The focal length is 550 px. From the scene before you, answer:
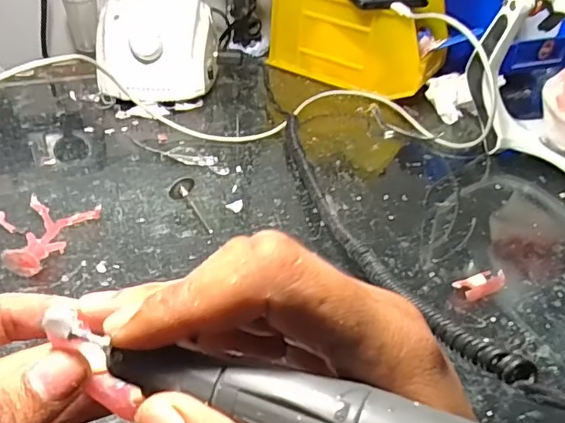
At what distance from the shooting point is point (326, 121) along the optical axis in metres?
0.527

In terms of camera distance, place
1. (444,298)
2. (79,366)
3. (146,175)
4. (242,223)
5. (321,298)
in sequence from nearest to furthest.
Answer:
(321,298) → (79,366) → (444,298) → (242,223) → (146,175)

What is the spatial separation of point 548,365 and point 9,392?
284 millimetres

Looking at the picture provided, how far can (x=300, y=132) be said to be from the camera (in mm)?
501

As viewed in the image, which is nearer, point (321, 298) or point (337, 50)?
point (321, 298)

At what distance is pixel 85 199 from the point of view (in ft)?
1.305

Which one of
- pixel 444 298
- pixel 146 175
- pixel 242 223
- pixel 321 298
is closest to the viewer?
pixel 321 298

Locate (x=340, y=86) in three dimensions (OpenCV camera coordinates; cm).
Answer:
(6.2, -13.1, 59.4)

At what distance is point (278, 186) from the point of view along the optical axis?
0.433 metres

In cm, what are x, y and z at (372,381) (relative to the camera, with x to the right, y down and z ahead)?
(2.3, 4.4, 13.9)

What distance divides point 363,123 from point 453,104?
0.089 meters

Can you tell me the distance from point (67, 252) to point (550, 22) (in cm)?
39.3

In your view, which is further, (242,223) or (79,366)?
(242,223)

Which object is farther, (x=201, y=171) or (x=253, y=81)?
(x=253, y=81)

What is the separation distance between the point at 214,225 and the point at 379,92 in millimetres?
272

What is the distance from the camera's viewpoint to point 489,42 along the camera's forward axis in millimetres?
448

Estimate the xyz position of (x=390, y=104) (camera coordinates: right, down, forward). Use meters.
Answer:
(0.107, -0.105, 0.551)

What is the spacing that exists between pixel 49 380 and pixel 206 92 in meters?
0.407

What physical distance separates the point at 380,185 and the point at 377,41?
17.4 centimetres

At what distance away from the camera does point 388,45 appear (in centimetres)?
54.2

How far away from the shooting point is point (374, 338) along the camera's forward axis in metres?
0.137

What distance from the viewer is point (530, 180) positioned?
19.06 inches

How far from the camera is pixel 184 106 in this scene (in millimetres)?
523
